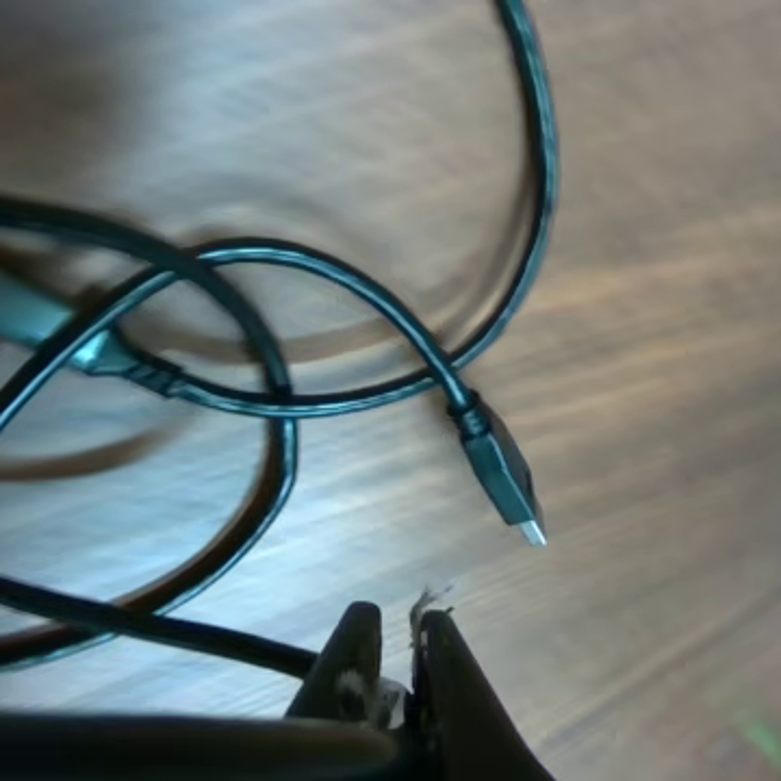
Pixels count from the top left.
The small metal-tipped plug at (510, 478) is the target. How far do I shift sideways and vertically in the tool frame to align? 2.6 cm right and 2.6 cm down
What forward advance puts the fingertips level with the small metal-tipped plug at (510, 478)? 8.0 cm
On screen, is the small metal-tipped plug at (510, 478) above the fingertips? yes
